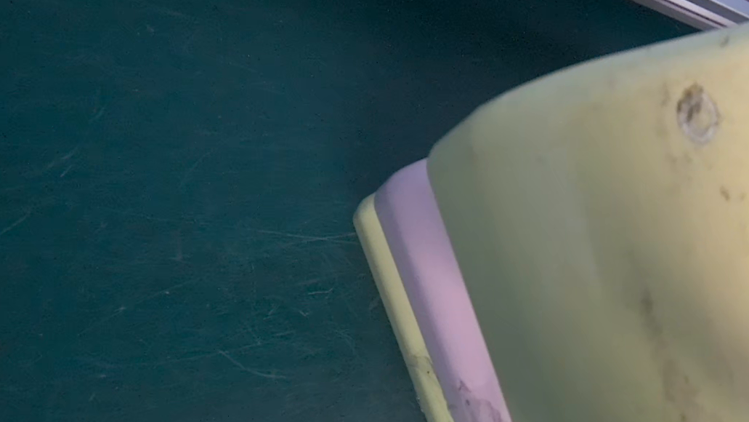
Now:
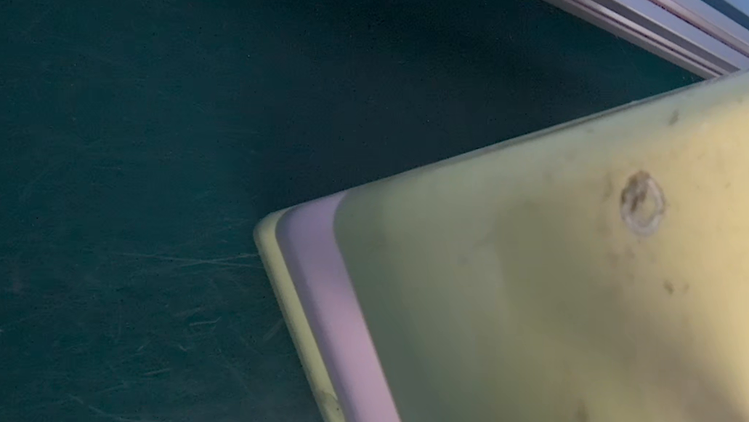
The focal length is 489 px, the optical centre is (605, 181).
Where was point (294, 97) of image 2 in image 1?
[387, 93]
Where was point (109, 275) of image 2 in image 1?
[245, 248]
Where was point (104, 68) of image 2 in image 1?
[239, 73]
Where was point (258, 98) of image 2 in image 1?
[358, 95]
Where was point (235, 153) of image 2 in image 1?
[340, 143]
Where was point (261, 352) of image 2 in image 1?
[366, 320]
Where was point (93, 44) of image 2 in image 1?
[230, 53]
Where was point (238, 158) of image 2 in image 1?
[343, 148]
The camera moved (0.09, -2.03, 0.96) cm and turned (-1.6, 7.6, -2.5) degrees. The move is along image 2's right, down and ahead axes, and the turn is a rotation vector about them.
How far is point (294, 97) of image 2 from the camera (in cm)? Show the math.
Match in image 1: (387, 93)
Lens distortion: small
With the camera's turn undone = (387, 93) rotated by (1.6, -7.6, 2.5) degrees = (307, 60)
Disparity in y = 60 - 97 = -37 px
Pixels from centre = 60 - 181 = -121 px
Depth = (focal length × move down - pixels from centre × move ahead) / disparity = (489 × (-2.03) - (-121) × 0.96) / (-37) = (-992.67 - (-116.16)) / (-37) = -876.51 / (-37) = 23.7 cm
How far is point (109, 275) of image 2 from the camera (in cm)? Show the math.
Match in image 1: (245, 248)
Lens distortion: small, but non-square pixels can throw off triangulation
Depth by eye ≈ 20.0 cm
